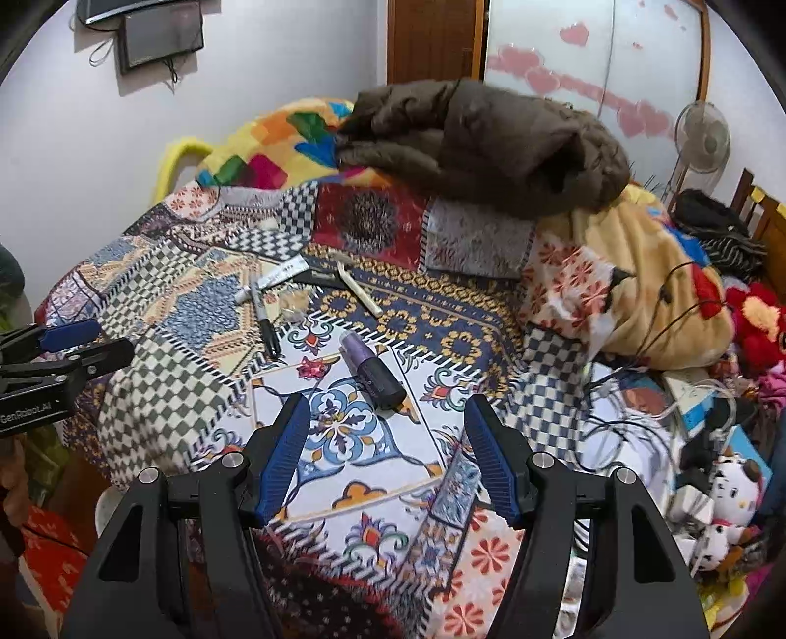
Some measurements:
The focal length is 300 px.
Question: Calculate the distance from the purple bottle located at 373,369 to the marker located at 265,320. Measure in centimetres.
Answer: About 13.9 cm.

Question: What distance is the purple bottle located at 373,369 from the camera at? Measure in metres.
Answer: About 0.255 m.

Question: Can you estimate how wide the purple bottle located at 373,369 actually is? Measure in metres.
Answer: About 0.026 m.

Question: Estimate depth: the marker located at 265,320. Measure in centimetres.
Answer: About 31.2 cm.

